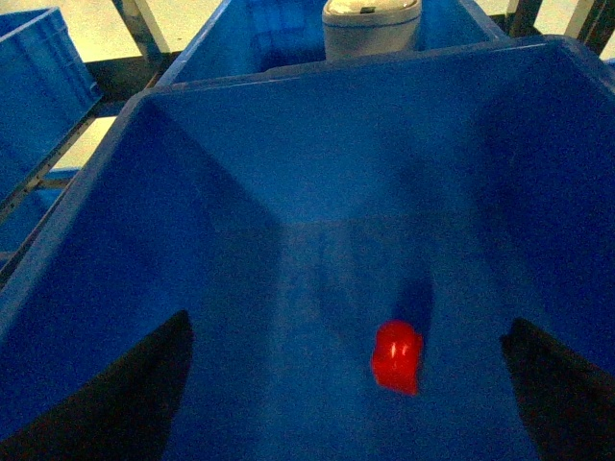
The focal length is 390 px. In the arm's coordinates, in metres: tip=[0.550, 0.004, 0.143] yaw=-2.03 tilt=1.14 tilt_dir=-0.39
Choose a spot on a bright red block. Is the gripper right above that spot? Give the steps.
Bright red block: pixel (396, 356)
Where the gripper would land: (372, 438)
Gap right in the image ≈ 0.020 m
Gap up in the image ≈ 0.047 m
Image right, in the arm's axes = (cos(yaw), sin(yaw)) = (cos(-2.03), sin(-2.03)) = (-0.443, -0.896)
Image up, in the arm's axes = (-sin(yaw), cos(yaw)) = (0.896, -0.443)
Move = gap right × image right + gap up × image up = 0.020 × (-0.443, -0.896) + 0.047 × (0.896, -0.443) = (0.033, -0.039) m
New position = tip + move = (0.550, 0.004) + (0.033, -0.039) = (0.583, -0.035) m
Distance to move = √(0.033² + (-0.039)²) = 0.051 m
Lined up (within 0.02 m)? 0.051 ≥ 0.02, so no
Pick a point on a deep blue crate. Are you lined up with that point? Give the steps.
Deep blue crate: pixel (241, 192)
Where the gripper would land: (372, 438)
Gap right in the image ≈ -0.120 m
Gap up in the image ≈ 0.226 m
Image right, in the arm's axes = (cos(yaw), sin(yaw)) = (cos(-2.03), sin(-2.03)) = (-0.443, -0.896)
Image up, in the arm's axes = (-sin(yaw), cos(yaw)) = (0.896, -0.443)
Move = gap right × image right + gap up × image up = -0.120 × (-0.443, -0.896) + 0.226 × (0.896, -0.443) = (0.256, 0.007) m
New position = tip + move = (0.550, 0.004) + (0.256, 0.007) = (0.806, 0.011) m
Distance to move = √(0.256² + 0.007²) = 0.256 m
Lined up (within 0.02 m)? 0.256 ≥ 0.02, so no
